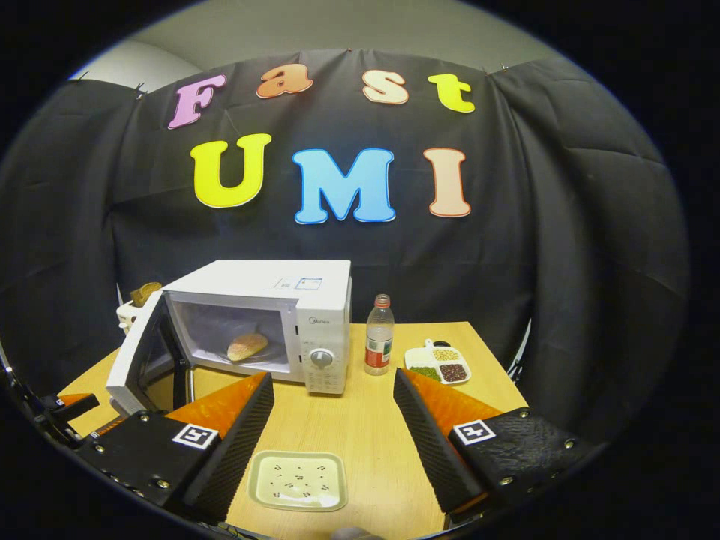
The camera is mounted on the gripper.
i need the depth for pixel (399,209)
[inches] 31.1 in.
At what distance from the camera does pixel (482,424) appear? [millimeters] 66 mm.
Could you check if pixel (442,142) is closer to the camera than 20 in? No.
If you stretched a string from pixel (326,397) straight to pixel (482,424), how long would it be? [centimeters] 45.0 cm.
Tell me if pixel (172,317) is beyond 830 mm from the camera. No.
